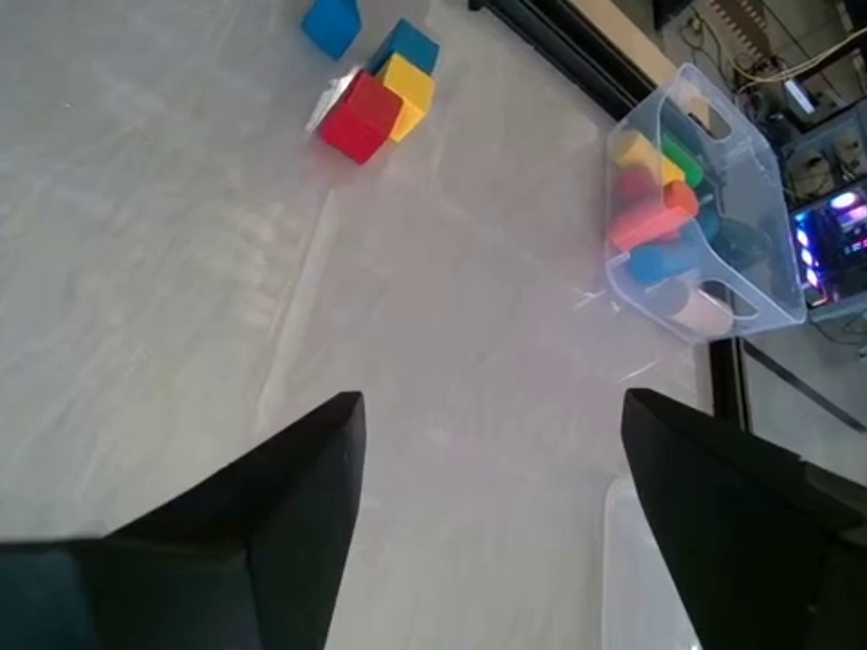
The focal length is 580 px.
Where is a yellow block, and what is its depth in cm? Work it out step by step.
Position in the image: (412, 83)
Edges: (402, 57), (415, 126)
Size in pixels = sqrt((415 - 402)^2 + (126 - 57)^2) = 70 px
True size ≈ 3.9 cm
Distance from the camera = focal length * true size / size in pixels = 580 * 3.9 / 70 = 32.3 cm
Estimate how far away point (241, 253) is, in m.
0.267
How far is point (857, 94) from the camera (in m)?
3.501
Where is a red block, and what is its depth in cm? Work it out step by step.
Position in the image: (356, 129)
Edges: (340, 149), (385, 88)
Size in pixels = sqrt((385 - 340)^2 + (149 - 88)^2) = 76 px
True size ≈ 4.0 cm
Distance from the camera = focal length * true size / size in pixels = 580 * 4.0 / 76 = 30.5 cm
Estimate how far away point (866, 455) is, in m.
2.820
